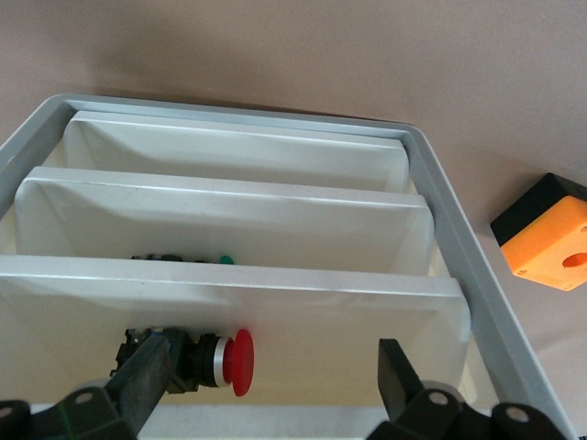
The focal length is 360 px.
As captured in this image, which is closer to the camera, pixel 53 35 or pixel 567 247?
pixel 53 35

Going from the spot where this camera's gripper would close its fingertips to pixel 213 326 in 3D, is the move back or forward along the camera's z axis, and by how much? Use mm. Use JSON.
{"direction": "forward", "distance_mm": 53}

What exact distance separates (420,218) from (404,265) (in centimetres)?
4.1

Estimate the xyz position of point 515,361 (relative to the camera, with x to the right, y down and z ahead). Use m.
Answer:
(0.098, 0.061, 0.156)

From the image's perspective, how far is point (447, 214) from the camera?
0.725ft

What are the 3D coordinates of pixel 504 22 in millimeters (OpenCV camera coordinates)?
(138, -133, 233)

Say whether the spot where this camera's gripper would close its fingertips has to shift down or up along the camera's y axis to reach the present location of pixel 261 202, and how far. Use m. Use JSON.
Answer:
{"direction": "up", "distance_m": 0.076}

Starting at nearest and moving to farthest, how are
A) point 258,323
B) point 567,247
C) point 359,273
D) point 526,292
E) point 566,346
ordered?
1. point 359,273
2. point 258,323
3. point 567,247
4. point 526,292
5. point 566,346

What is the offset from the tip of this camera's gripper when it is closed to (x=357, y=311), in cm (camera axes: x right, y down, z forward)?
(4.4, -1.4, 3.2)

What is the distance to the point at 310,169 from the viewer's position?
291mm

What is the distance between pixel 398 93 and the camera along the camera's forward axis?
270 mm

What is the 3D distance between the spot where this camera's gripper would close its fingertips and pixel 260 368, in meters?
0.10

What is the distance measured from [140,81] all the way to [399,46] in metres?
0.19

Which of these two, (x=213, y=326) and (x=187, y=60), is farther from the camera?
(x=187, y=60)

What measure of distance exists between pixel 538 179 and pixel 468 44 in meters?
0.16

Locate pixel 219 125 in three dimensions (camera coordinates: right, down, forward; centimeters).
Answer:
(-5.8, -7.5, 26.8)

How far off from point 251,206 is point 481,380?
0.16 meters

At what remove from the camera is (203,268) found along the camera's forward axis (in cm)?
18.1

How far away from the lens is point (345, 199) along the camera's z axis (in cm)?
22.7

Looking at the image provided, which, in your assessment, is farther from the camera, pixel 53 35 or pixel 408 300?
pixel 53 35

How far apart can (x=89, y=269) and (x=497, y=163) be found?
1.057 feet

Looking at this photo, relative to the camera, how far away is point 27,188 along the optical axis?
209 mm

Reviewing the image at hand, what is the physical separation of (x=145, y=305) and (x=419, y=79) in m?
0.24

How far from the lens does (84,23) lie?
0.24 meters

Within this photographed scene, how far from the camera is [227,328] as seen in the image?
21.8 centimetres

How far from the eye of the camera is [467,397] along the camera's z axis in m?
0.18

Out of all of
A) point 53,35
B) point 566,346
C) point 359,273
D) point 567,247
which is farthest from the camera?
point 566,346
